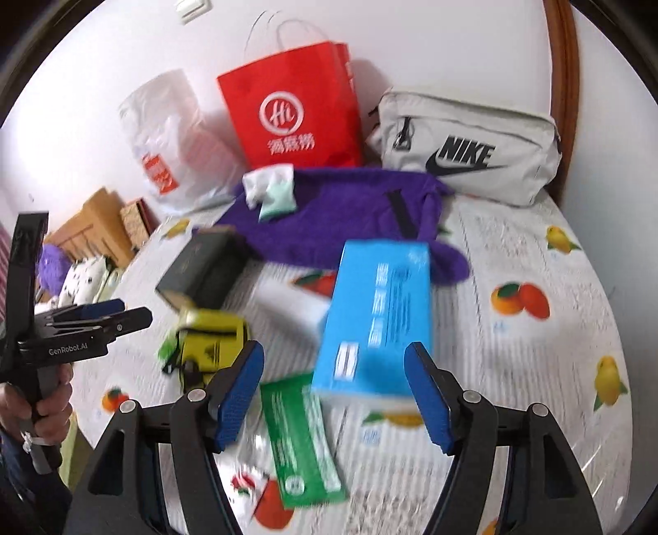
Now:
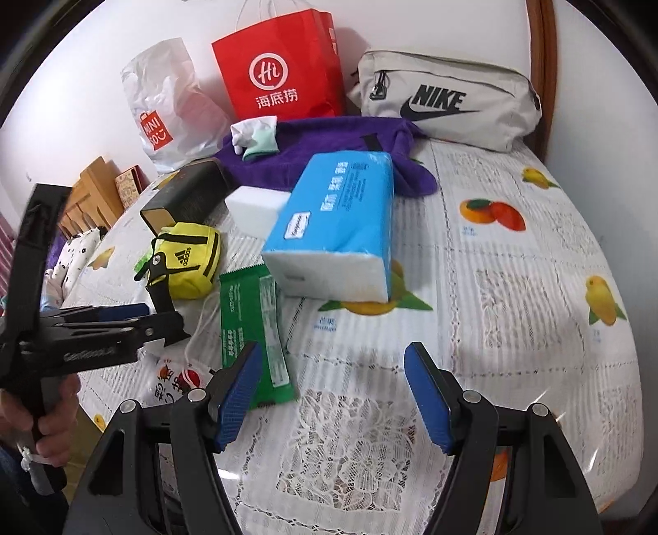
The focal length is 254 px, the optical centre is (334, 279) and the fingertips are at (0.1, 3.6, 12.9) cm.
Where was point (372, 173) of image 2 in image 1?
[416, 284]
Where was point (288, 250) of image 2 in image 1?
[338, 390]
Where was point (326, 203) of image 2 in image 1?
[374, 333]
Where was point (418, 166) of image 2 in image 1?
[451, 246]
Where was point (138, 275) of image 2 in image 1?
[166, 367]
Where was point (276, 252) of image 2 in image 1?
[325, 392]
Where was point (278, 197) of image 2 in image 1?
[317, 306]
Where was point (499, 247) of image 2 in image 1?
[525, 343]
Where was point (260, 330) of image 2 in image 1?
[309, 444]
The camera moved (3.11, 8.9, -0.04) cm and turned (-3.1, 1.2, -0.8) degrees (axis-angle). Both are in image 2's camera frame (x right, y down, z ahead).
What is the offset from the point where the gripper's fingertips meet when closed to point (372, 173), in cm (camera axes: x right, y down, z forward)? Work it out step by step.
In image 1: (416, 284)
Lens distortion: too large to triangulate
Depth ~ 21.0 cm
Right of the camera ~ 3.4 cm
Down from the camera ~ -9.5 cm
Offset = (right, down, depth) - fingertips = (3.4, -9.5, 21.0) - (0.1, 3.6, 12.9) = (3.3, -13.1, 8.1) cm
Between the fingers? no
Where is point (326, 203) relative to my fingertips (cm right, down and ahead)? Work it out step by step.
In image 1: (374, 333)
Lens distortion: small
Corrected for the turn = (374, 333) rotated by (3.1, -1.2, 0.8) degrees = (368, 319)
Parallax in y = 319 - 203 = 116 px
Pixels from centre = 319 - 279 = 40 px
Depth = (focal length * move down - pixels from centre * move ahead) / parallax = (254 * 8.9 - 40 * (-0.04)) / 116 = (2260.6 - (-1.6)) / 116 = 2262.2 / 116 = 19.5 cm
Right of the camera ~ -0.6 cm
Down from the camera ~ -6.0 cm
Offset = (right, down, depth) - fingertips = (-0.6, -6.0, 19.5) - (0.1, 3.6, 12.9) = (-0.7, -9.6, 6.6) cm
Between the fingers? no
